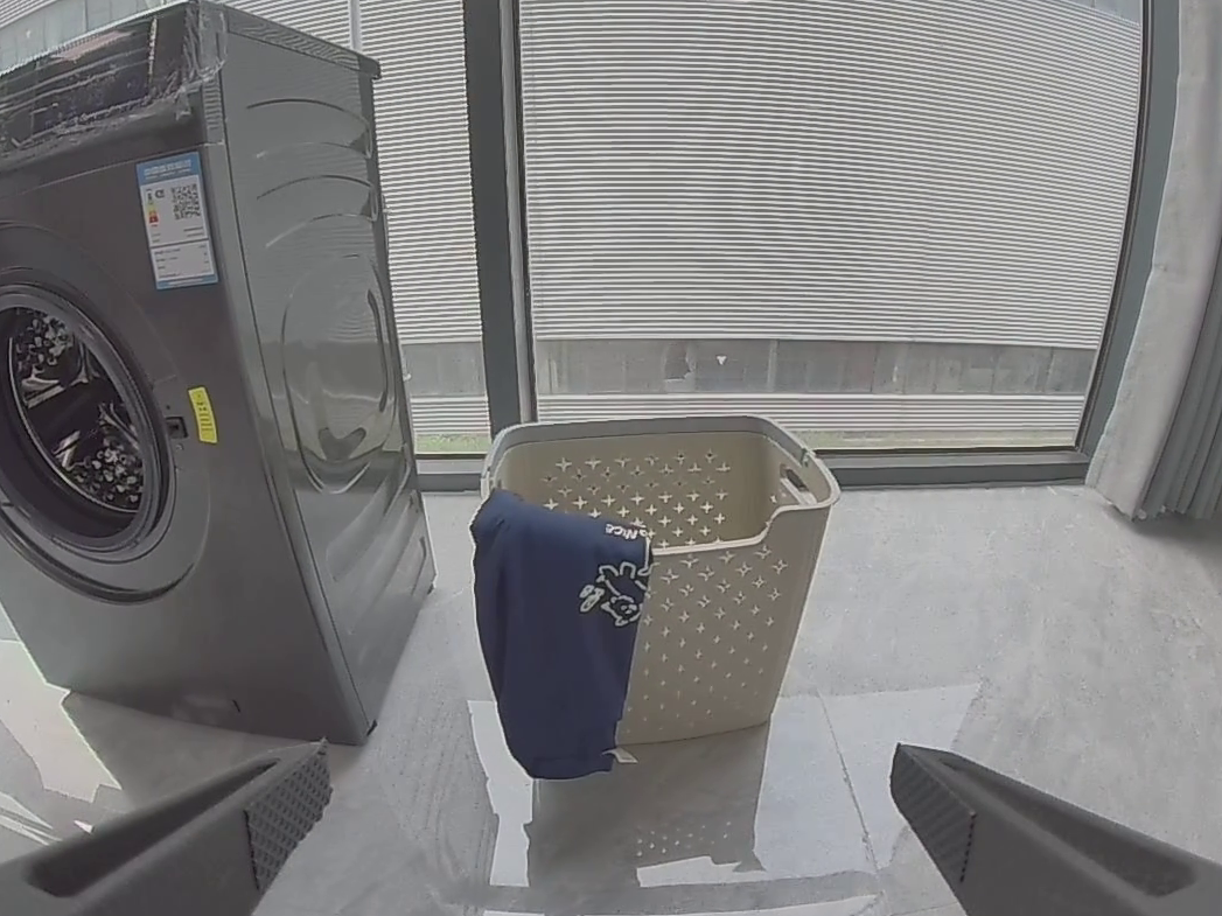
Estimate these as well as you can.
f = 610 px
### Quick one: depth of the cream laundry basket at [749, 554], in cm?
59.7 cm

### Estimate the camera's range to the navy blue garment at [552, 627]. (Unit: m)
0.549 m

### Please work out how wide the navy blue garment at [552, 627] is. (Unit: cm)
15.8 cm

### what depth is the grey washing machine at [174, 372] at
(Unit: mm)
484 mm

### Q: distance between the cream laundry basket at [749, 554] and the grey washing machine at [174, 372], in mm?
580 mm

